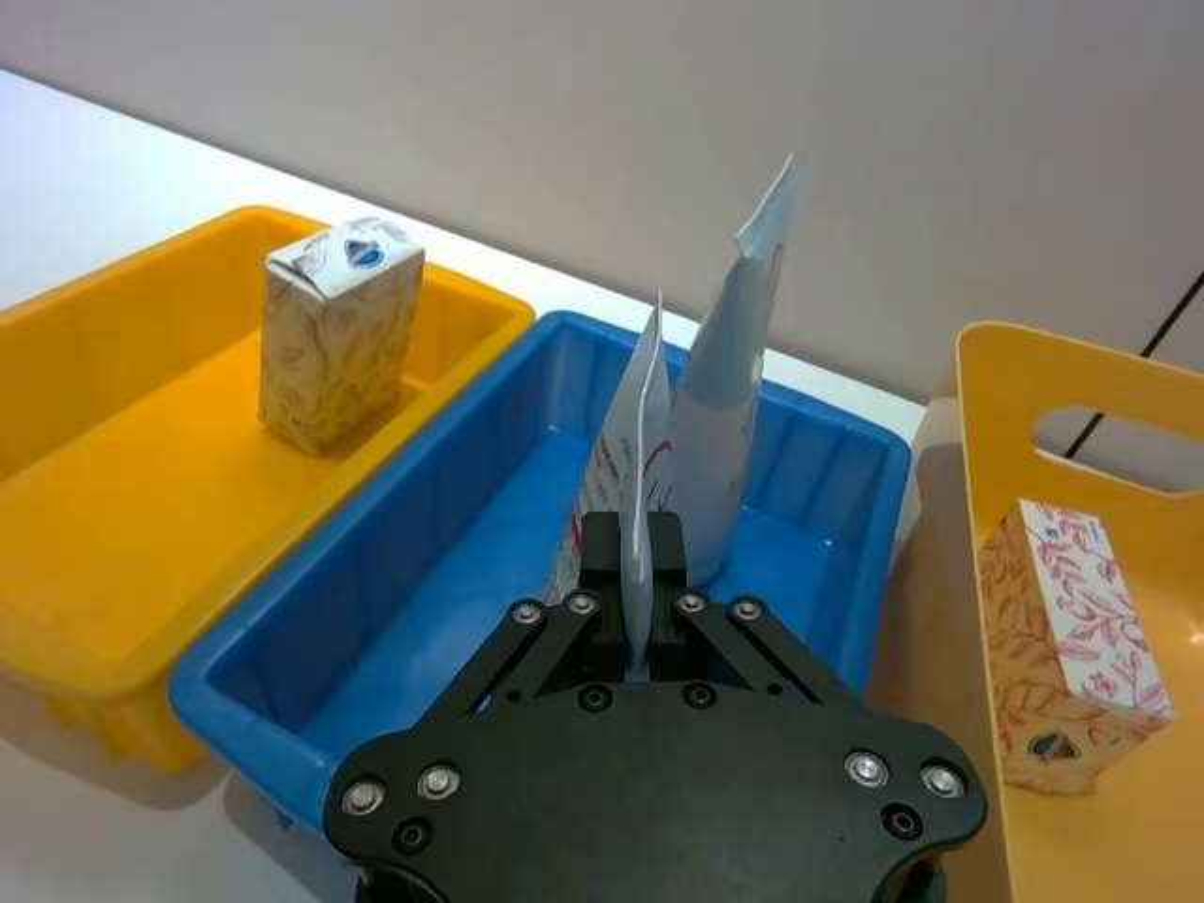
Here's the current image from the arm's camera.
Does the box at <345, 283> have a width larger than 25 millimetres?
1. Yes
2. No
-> 1
